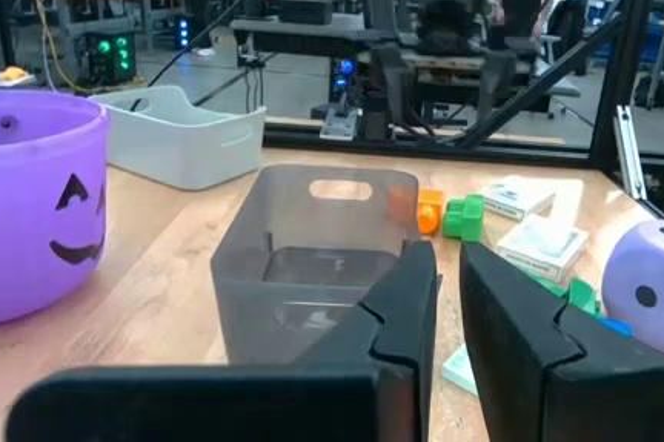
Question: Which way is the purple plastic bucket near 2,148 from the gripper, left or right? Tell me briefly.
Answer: Pretty sure it's left.

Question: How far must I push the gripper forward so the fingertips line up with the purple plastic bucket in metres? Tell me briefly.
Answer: 0.177 m along the approach axis.

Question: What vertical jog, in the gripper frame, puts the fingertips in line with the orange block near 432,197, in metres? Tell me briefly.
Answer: It's 0.150 m down in the gripper's frame.

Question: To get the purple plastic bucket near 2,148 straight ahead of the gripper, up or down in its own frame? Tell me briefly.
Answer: Move the gripper down.

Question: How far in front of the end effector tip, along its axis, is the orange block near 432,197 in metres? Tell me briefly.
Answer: About 0.388 m, forward only.

